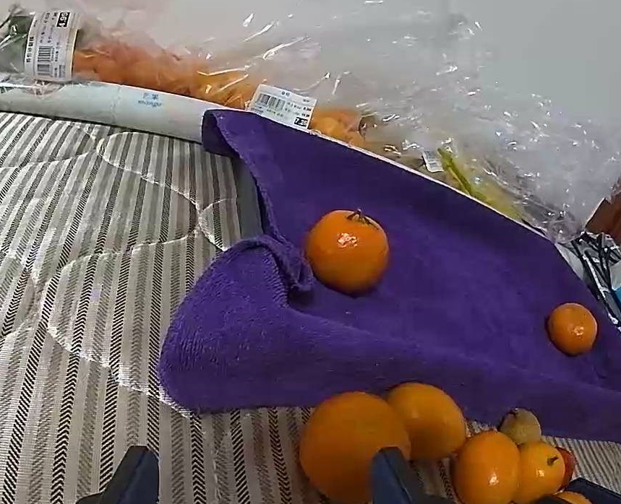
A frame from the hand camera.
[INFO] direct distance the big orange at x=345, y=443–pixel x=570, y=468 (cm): 13.4
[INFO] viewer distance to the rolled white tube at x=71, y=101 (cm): 28.0
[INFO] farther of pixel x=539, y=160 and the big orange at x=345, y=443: pixel x=539, y=160
